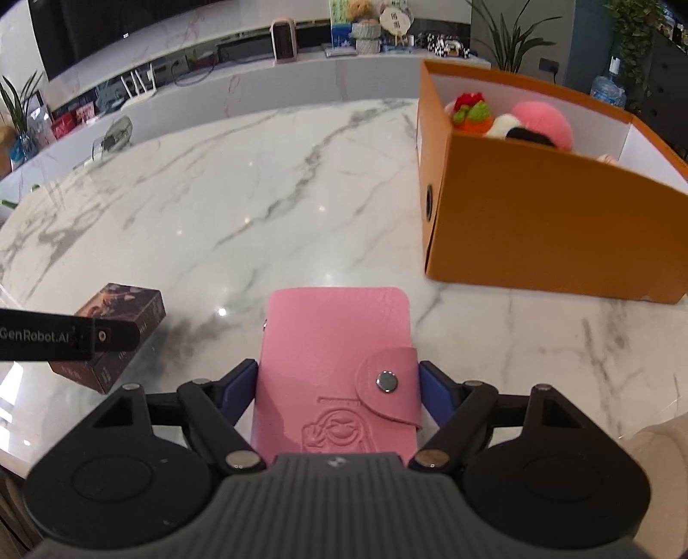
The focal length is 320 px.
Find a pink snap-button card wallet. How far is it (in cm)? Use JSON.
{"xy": [338, 387], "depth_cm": 12.2}
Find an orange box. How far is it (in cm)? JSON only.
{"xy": [517, 214], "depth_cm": 17.0}
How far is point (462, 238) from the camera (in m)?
0.194
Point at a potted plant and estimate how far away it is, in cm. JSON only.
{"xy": [510, 47], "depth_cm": 114.5}
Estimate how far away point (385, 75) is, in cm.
125.9
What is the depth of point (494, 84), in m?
0.269
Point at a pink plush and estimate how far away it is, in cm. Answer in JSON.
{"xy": [538, 117], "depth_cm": 25.1}
